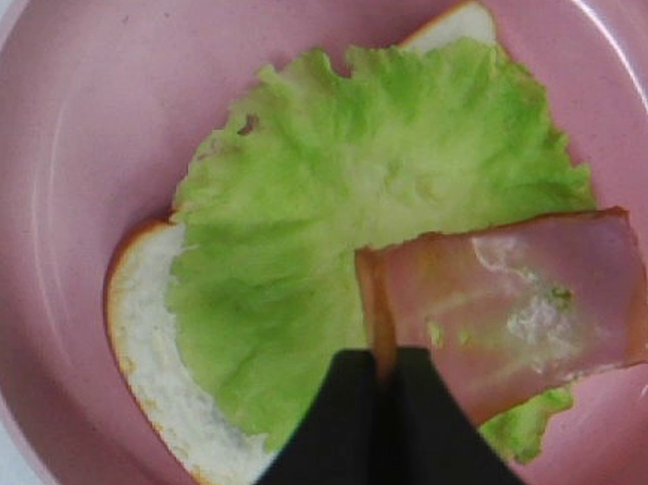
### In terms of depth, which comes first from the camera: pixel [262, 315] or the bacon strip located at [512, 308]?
The bacon strip located at [512, 308]

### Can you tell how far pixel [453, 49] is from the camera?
Approx. 7.3 in

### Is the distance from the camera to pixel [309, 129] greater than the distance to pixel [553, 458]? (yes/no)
No

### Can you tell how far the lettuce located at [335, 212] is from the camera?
Approx. 7.3 in

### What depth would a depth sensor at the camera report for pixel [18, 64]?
Approx. 7.5 in

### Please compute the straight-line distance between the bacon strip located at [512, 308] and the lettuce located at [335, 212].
Approx. 2.0 in

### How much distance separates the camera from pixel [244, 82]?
Approx. 8.2 in

